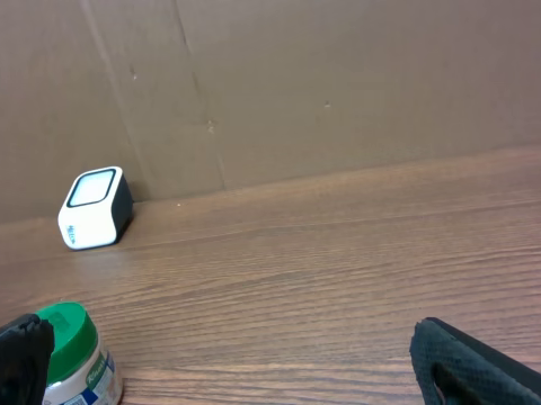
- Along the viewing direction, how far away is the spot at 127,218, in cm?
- 59.9 cm
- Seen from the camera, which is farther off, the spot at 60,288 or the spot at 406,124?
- The spot at 406,124
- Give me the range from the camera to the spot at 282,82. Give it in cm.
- 56.5 cm
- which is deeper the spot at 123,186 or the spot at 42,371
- The spot at 123,186
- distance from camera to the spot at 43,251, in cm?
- 57.8 cm
